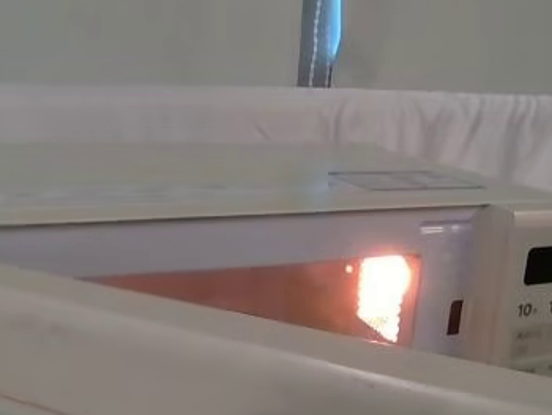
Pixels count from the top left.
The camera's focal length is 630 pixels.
Input: In three-dimensional space, how far apart are the point at (x=24, y=119) and the point at (x=535, y=63)?
1: 1.308 metres
2: 0.897 metres
Output: 2
Input: The point at (x=204, y=414) from the point at (x=81, y=16), distance?
1: 0.288 metres
2: 0.176 metres
3: 0.472 metres
4: 0.772 metres
Output: 4
Input: So how far is the point at (x=453, y=57) from the point at (x=341, y=49)?
1: 0.124 metres
2: 0.044 metres
3: 0.074 metres
4: 0.207 metres
Output: 4
